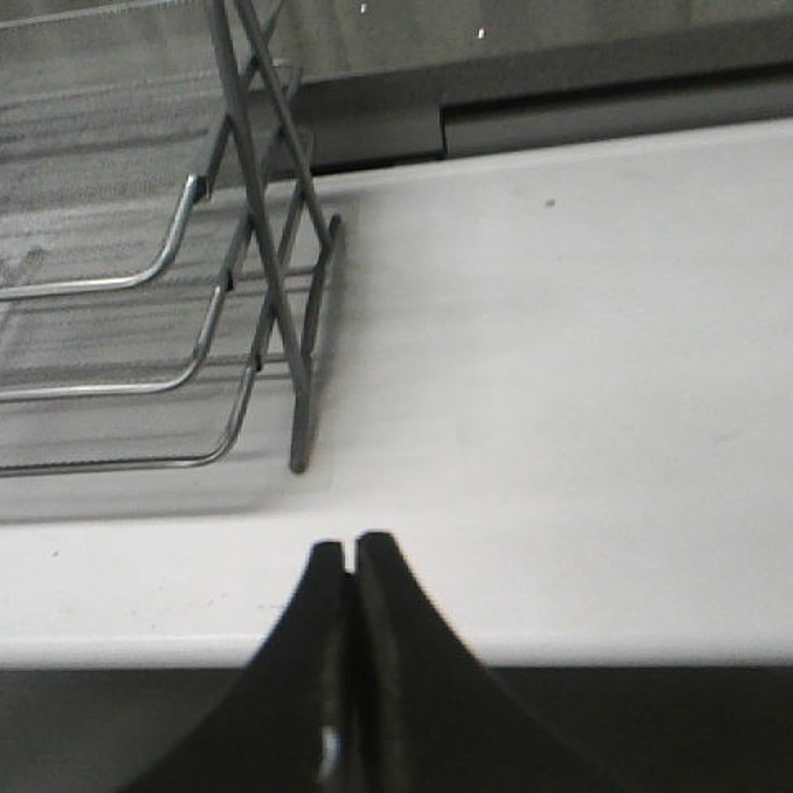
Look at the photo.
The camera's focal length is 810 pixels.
**Question:** How far across, left or right, is the rack at <65, 265> from the jaws?
**Answer:** I'd say 147mm to the left.

**Question:** How much approach distance remains between the fingertips and the rack at <65, 265>?
**Answer:** The rack at <65, 265> is 309mm ahead.

